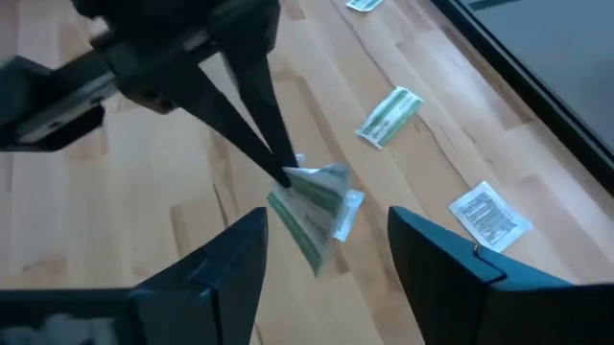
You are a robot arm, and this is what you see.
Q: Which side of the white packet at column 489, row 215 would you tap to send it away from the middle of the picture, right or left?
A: left
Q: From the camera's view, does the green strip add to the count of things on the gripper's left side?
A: no
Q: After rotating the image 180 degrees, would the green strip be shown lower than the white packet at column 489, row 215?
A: yes
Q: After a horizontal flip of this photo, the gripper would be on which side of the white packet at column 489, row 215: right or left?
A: right
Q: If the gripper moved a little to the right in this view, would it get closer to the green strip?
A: yes
